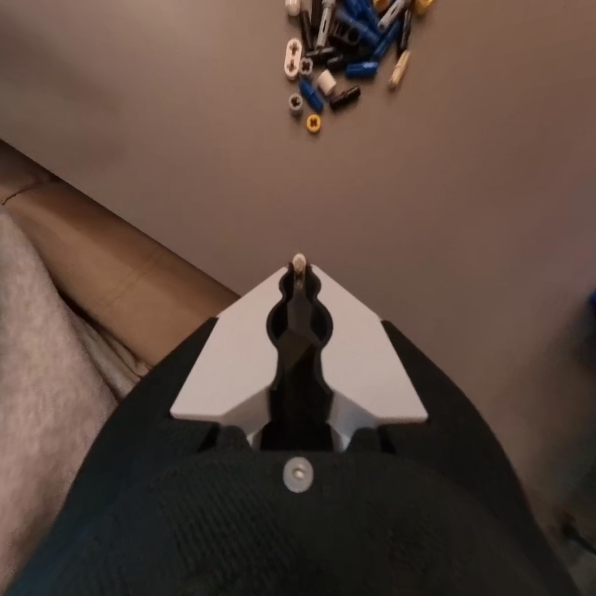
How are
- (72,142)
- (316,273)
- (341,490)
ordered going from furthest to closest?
1. (72,142)
2. (316,273)
3. (341,490)

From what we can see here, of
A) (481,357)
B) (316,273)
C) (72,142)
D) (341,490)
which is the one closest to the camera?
(341,490)

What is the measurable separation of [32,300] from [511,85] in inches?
11.32

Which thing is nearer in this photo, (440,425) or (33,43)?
(440,425)

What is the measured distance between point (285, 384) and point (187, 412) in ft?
0.44

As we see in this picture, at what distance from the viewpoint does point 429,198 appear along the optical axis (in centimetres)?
15.3

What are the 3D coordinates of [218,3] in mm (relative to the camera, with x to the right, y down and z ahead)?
(-39, -146, 127)

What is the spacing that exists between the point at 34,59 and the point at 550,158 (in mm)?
282

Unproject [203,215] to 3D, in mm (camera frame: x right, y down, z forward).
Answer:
(-56, -49, 156)

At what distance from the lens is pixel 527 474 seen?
8.38 inches

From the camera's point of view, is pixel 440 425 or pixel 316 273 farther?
pixel 316 273

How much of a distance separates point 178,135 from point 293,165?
0.07 meters

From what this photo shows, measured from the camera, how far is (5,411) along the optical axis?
0.435ft

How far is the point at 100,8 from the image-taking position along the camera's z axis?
0.419ft

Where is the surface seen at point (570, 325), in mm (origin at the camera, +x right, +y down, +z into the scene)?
(182, 18, 176)

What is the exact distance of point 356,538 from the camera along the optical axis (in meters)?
0.04

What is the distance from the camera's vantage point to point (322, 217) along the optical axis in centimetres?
15.6

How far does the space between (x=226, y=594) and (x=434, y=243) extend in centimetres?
17.1

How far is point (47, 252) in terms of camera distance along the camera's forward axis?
17.7 cm

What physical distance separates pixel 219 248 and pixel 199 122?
0.07m

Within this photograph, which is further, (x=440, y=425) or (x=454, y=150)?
(x=454, y=150)

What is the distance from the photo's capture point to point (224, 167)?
14.9 cm

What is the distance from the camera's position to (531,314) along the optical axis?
17.4 cm
